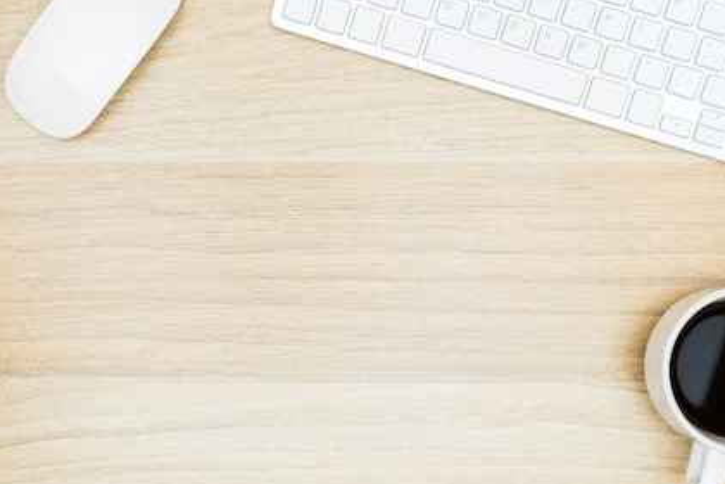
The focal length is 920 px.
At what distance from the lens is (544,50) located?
662 millimetres

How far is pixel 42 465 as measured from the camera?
649 millimetres

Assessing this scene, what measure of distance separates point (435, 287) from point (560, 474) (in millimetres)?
162

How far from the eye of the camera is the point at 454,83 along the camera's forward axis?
67 centimetres

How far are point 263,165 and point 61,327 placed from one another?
0.19 metres

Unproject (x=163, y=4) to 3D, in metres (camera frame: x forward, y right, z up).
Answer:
(0.64, -0.14, 0.17)

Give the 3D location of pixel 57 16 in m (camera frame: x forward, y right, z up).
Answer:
(0.62, -0.21, 0.15)

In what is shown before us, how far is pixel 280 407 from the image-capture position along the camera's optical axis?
656 mm

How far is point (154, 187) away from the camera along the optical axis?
66cm

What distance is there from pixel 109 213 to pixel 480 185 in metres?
0.27

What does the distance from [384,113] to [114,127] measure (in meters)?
0.19

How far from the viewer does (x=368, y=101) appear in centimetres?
67

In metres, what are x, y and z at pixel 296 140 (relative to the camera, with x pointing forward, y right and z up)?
(0.67, -0.05, 0.07)

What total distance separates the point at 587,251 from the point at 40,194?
15.6 inches

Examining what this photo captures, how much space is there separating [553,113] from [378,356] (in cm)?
21

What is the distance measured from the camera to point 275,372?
2.16ft

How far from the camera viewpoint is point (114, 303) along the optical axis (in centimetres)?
66

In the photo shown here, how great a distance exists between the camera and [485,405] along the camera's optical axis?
664mm
